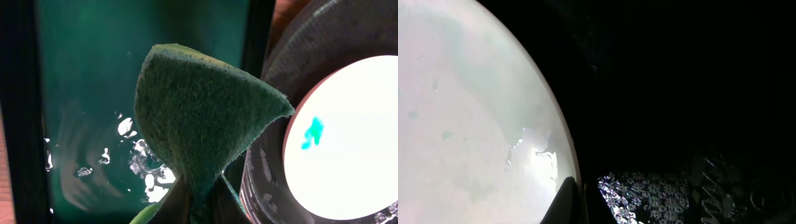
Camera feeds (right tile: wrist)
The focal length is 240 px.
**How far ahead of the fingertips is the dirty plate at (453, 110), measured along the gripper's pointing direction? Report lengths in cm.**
about 3.6cm

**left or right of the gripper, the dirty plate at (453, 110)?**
left

